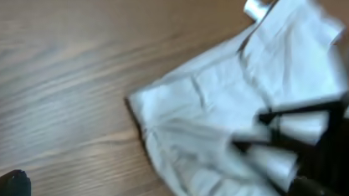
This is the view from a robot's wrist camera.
From fingertips to the cream cotton shorts at (210, 123), what's the distance? Right now, the cream cotton shorts at (210, 123) is 326 mm from the gripper tips.
